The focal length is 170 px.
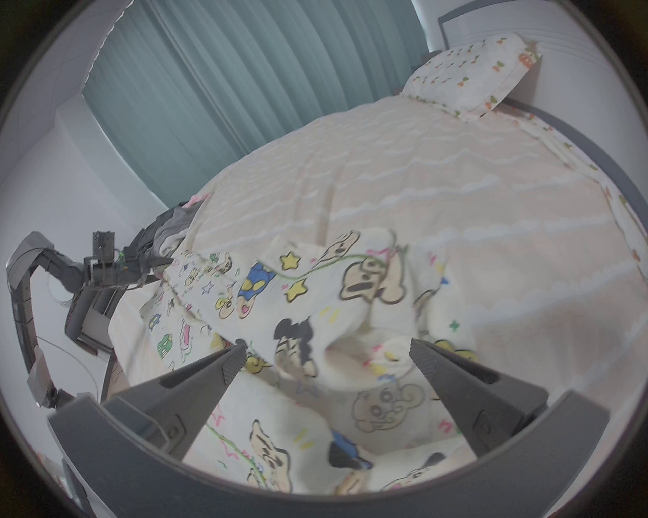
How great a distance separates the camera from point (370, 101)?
40.15 inches

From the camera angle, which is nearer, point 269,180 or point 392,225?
point 392,225

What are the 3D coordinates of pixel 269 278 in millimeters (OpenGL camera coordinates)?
(-55, -19, -173)

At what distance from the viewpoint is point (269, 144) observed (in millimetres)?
993

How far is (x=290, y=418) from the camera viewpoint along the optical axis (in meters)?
0.078

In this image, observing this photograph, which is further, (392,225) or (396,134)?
(396,134)

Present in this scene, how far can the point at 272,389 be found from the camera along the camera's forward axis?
3.93 inches

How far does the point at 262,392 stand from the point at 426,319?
0.126 m

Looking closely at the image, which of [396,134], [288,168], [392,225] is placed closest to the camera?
[392,225]

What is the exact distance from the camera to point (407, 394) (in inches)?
3.57

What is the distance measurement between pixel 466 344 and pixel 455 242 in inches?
3.69

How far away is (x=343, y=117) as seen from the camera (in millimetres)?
718

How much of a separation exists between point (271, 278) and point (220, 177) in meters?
1.292

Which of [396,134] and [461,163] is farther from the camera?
[396,134]

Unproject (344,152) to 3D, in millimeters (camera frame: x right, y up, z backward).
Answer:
(47, 249, -368)

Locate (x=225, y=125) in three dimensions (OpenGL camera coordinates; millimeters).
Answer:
(-864, 1177, -1173)

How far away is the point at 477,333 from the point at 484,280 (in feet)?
0.147

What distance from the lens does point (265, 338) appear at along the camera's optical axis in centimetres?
13.1

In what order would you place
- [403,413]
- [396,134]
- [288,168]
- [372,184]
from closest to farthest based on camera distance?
[403,413]
[372,184]
[396,134]
[288,168]

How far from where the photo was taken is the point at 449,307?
104mm

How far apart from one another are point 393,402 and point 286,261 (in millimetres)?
158

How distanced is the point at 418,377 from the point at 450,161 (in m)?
0.282

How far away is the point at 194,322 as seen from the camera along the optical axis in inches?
7.65
